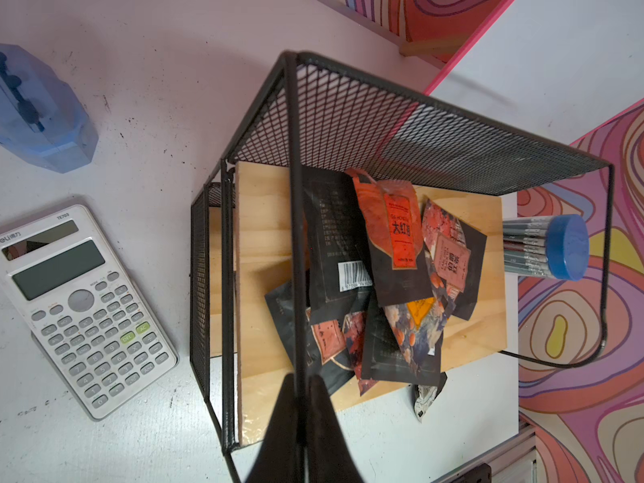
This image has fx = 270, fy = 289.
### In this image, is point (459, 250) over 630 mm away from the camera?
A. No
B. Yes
A

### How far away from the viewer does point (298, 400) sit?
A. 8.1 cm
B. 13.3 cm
A

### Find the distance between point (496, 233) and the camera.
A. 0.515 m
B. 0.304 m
B

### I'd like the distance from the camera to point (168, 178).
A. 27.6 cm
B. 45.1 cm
A

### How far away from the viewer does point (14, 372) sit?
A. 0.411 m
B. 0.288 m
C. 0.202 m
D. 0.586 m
C

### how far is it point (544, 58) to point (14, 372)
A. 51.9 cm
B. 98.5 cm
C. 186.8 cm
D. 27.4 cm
A

